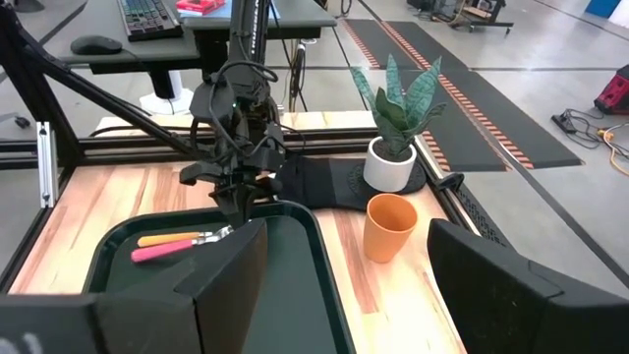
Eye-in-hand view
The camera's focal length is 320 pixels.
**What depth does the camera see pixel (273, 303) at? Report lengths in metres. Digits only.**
0.486

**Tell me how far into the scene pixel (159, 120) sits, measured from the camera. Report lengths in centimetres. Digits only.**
80.9

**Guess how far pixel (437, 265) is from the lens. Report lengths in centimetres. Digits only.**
9.7

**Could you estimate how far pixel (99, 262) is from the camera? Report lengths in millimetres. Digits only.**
492

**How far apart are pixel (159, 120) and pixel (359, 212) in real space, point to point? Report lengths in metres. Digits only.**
0.560

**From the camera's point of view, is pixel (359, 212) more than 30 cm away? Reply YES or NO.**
YES.

